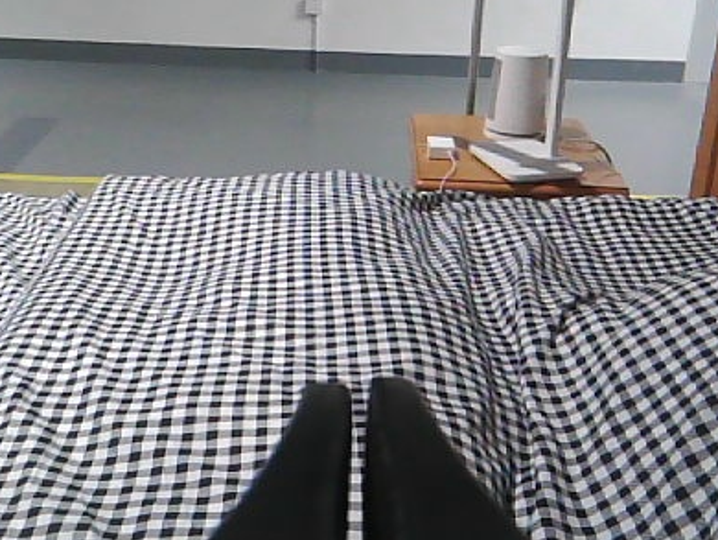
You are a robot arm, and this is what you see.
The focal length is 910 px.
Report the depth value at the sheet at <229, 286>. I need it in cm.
I'd estimate 106.3 cm.
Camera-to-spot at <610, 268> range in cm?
124.3 cm.
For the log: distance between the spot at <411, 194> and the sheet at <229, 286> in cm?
Roughly 44.7 cm.
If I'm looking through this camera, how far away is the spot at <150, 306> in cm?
Depth: 103.8 cm.
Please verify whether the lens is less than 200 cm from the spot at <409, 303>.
yes
